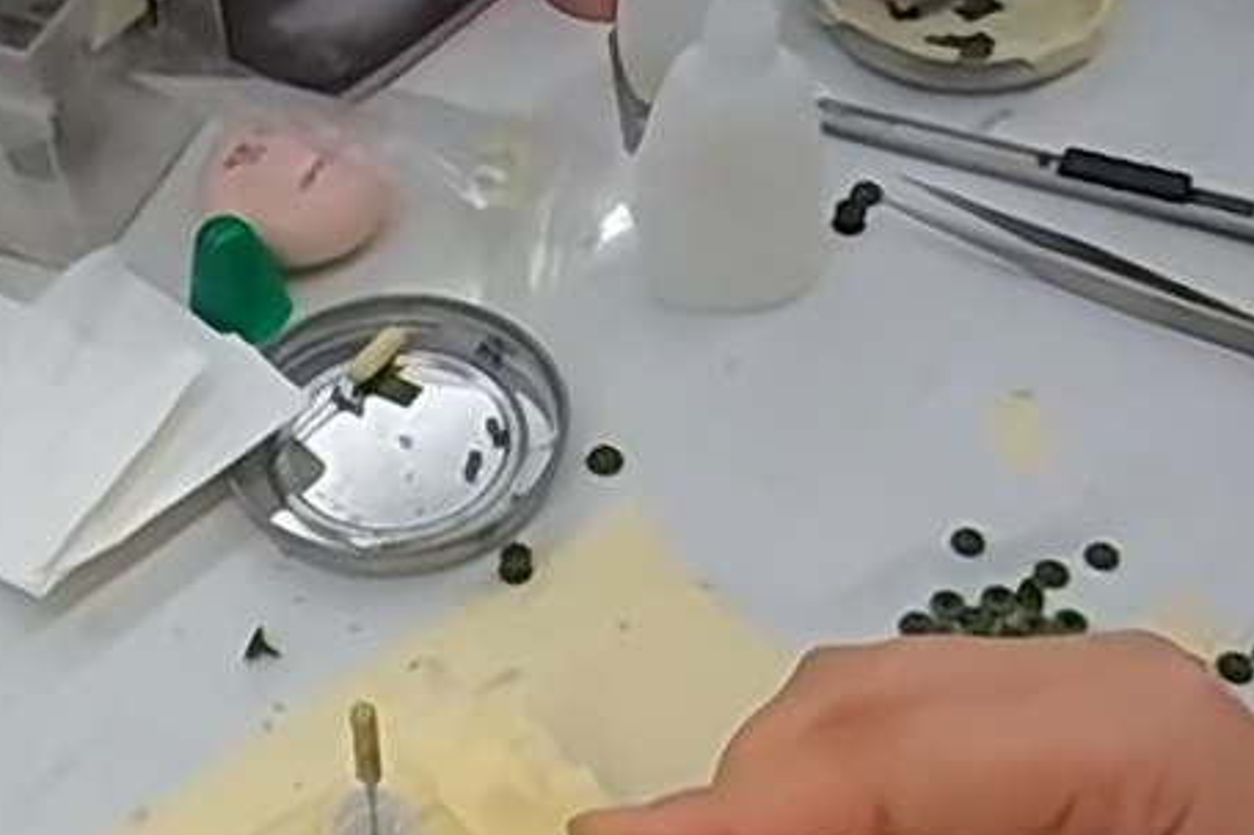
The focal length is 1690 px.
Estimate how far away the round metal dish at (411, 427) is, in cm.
39.4
